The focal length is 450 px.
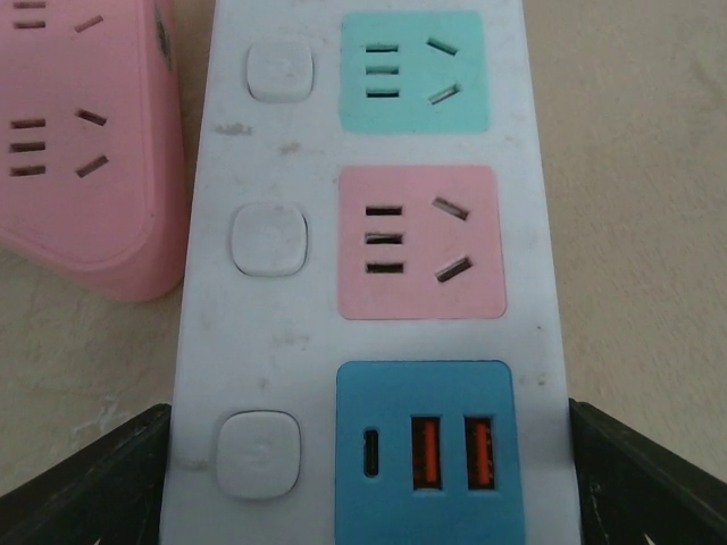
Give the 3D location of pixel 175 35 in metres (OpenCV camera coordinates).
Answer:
(-0.064, -0.081, 0.149)

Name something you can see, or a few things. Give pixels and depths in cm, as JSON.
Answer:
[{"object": "strip", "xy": [284, 329], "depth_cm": 9.0}, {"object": "blue USB outlet", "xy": [423, 449], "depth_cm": 8.4}]

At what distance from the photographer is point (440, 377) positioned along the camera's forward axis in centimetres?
8.6

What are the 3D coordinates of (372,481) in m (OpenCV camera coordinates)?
(0.001, 0.038, 0.080)

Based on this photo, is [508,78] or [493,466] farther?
[508,78]

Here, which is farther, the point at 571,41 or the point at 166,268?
the point at 571,41

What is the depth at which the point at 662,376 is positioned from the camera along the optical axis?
0.116 m

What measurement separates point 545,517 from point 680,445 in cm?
6.0

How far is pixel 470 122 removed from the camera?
10.2cm

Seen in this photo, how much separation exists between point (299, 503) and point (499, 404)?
0.135 ft

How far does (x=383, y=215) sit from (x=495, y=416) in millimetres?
46

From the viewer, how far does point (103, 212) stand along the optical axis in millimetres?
103

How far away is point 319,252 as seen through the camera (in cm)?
9.4

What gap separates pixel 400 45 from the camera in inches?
4.23

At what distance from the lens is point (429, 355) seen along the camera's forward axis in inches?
3.45

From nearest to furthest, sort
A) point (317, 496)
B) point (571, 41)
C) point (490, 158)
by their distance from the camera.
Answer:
point (317, 496)
point (490, 158)
point (571, 41)

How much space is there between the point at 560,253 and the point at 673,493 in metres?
0.076

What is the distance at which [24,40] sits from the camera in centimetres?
11.2
